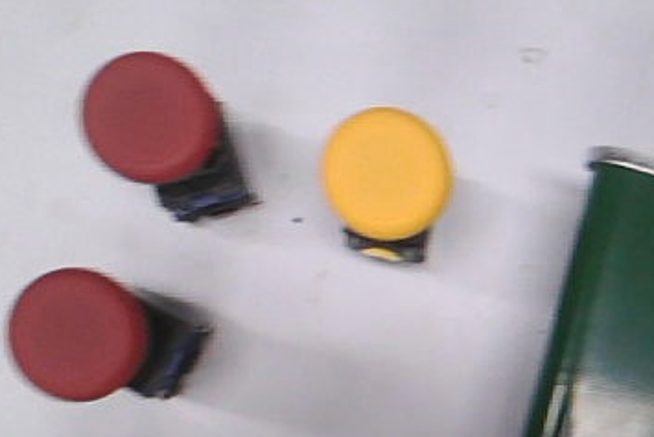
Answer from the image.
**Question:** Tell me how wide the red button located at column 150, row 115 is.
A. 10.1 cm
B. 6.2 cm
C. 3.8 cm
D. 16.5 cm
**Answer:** C

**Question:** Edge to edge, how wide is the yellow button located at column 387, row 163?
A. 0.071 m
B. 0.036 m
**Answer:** B

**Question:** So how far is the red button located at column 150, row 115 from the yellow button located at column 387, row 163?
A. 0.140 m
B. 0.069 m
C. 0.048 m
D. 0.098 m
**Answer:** B

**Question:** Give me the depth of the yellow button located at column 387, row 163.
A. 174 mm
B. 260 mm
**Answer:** B

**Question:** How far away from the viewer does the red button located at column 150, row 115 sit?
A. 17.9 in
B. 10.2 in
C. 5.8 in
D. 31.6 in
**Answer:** B

